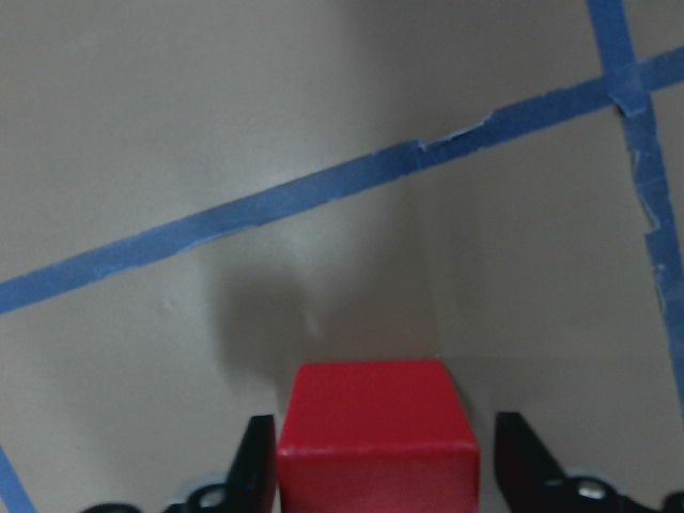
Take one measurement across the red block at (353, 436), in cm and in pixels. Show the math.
Physical size ~ 4.8 cm
Edges: (281, 436), (473, 436)
Size in the image = 473 - 281 = 192 px
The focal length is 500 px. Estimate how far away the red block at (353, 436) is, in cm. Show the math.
Depth = focal length * physical size / size in the image = 500 * 4.8 / 192 = 12.5 cm
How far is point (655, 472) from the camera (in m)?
0.176
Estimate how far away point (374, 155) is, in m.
0.151
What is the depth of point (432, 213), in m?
0.156
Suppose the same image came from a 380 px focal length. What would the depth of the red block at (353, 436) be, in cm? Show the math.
Depth = focal length * physical size / size in the image = 380 * 4.8 / 192 = 9.5 cm
